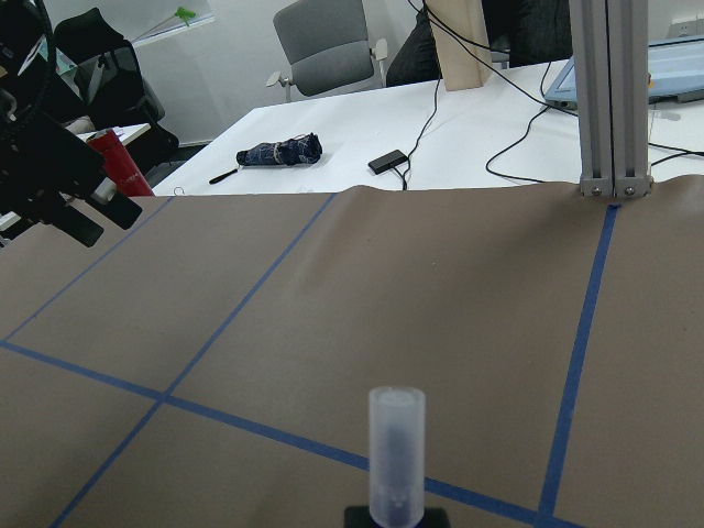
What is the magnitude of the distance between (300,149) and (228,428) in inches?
31.62

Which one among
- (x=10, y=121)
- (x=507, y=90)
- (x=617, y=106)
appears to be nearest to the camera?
(x=10, y=121)

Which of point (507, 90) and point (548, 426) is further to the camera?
point (507, 90)

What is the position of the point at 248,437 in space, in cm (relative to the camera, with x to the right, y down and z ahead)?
(-9.8, 16.4, 47.5)

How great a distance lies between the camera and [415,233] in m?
0.643

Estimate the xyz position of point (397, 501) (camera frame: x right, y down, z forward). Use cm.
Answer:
(1.3, 6.7, 14.2)

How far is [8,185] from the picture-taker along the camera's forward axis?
1.260 ft

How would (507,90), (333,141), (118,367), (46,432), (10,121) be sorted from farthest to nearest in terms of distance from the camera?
(333,141) → (507,90) → (118,367) → (46,432) → (10,121)

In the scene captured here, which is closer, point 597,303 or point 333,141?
point 597,303

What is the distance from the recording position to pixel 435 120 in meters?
1.149

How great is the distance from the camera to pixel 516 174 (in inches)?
34.14

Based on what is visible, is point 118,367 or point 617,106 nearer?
point 617,106

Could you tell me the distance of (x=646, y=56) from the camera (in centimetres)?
46.2

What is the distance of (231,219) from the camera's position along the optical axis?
852 mm

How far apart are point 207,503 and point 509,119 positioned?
895 millimetres

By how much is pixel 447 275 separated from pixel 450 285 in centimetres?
1.8

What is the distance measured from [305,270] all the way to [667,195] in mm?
423

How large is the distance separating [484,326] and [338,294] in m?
0.184

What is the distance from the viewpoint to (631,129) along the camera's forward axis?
508mm

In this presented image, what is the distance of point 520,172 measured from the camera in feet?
2.852

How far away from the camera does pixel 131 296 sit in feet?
2.498

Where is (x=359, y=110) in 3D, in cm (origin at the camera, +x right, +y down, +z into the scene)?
(1.9, -40.7, 136.3)

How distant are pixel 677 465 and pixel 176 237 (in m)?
0.765
